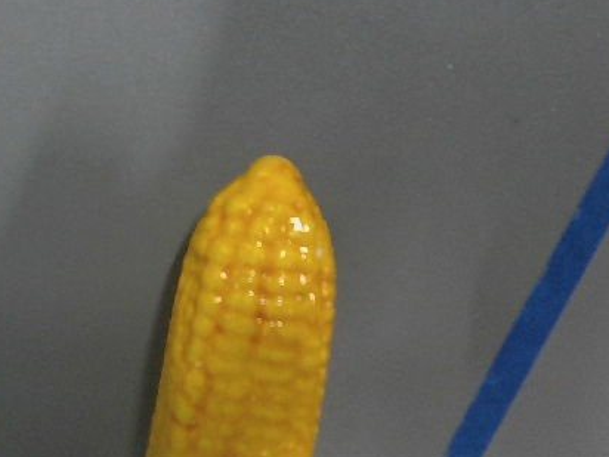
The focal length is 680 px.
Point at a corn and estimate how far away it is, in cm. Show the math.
Pixel: (243, 377)
Opposite edges: (172, 316), (328, 342)
Span in pixels = sqrt((328 - 172)^2 + (342 - 316)^2) = 158 px
True span: about 3.5 cm
Depth = focal length * true span / span in pixels = 680 * 3.5 / 158 = 15.1 cm
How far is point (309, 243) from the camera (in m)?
0.145
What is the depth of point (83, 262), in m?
0.176
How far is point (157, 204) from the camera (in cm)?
17.4
